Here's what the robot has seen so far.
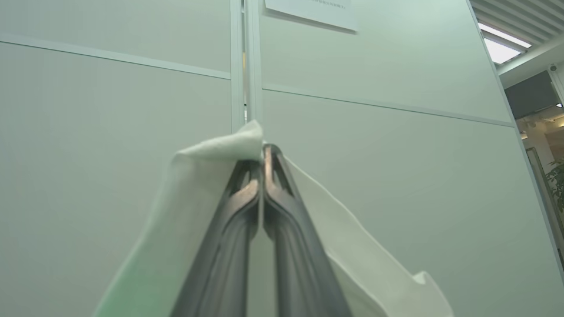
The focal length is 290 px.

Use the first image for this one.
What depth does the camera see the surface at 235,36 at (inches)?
Its depth is about 24.3 inches.

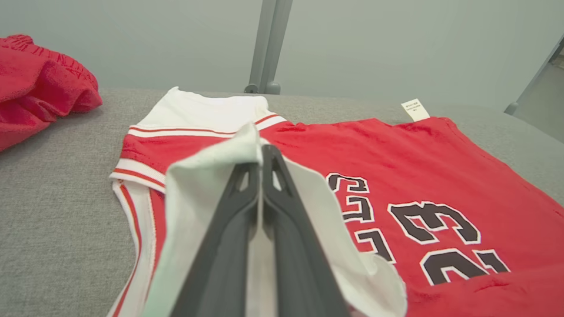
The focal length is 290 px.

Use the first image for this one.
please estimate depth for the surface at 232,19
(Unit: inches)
Looks like 24.7 inches.

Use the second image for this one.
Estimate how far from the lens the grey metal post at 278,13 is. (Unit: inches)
I'd say 25.2 inches.

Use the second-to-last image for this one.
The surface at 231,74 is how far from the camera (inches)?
23.1 inches.

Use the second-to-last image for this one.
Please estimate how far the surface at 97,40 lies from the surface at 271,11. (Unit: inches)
It comes to 15.7 inches.

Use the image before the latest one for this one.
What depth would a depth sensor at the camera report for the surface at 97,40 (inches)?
18.5 inches or so.

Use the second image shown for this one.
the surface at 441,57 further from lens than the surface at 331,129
Yes

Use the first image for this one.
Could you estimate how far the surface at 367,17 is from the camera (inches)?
Close to 32.2 inches.

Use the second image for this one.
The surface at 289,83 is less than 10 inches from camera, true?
No

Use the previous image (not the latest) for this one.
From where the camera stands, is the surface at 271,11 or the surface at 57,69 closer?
It looks like the surface at 57,69 is nearer.

